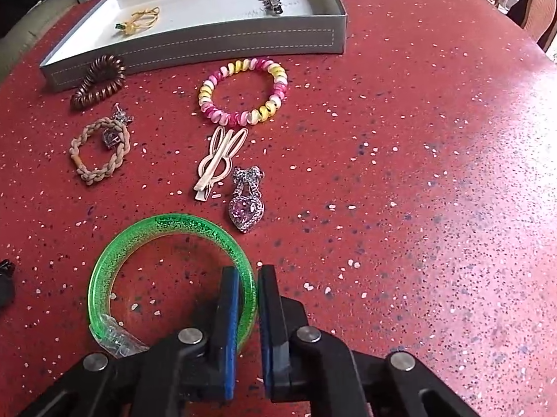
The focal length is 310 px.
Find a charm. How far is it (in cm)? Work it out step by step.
Position in the image: (246, 210)
Edge pixels: (246, 169), (246, 232)
Apparent size = 232 - 169 = 63 px
True size: about 3.2 cm
Distance = focal length * true size / apparent size = 310 * 3.2 / 63 = 15.7 cm
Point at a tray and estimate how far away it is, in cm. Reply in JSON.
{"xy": [213, 16], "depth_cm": 28.7}
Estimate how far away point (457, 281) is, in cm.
12.2
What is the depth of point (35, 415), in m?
0.04
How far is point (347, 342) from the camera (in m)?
0.12
